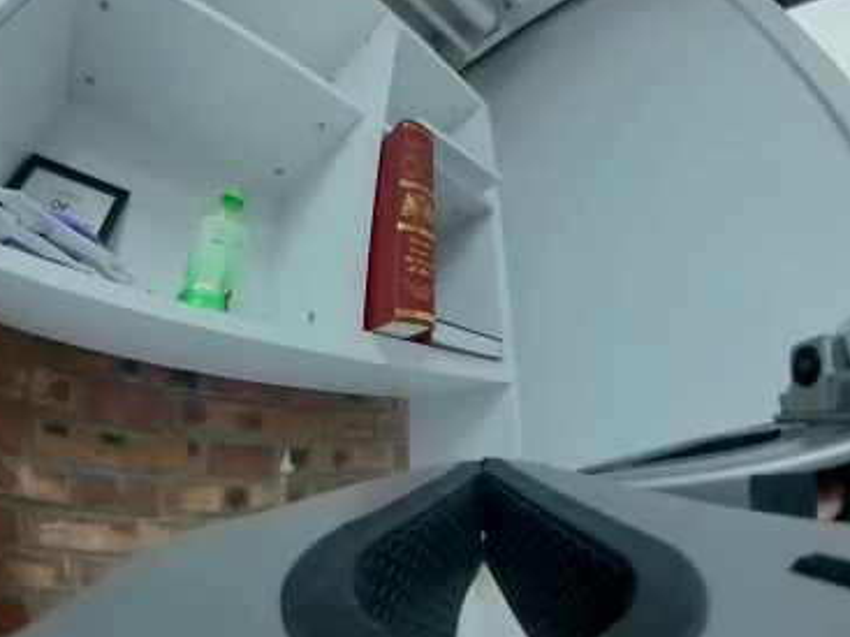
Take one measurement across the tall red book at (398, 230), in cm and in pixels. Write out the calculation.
True size ≈ 7.0 cm
Edge pixels: (371, 230), (434, 230)
Apparent size = 434 - 371 = 63 px
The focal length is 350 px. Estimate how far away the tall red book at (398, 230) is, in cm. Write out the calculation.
Distance from the camera = focal length * true size / apparent size = 350 * 7.0 / 63 = 38.9 cm
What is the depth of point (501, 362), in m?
0.519
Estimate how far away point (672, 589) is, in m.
0.043
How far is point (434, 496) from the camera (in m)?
0.081
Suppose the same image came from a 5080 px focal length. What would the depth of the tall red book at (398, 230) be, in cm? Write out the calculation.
Distance from the camera = focal length * true size / apparent size = 5080 * 7.0 / 63 = 564.4 cm
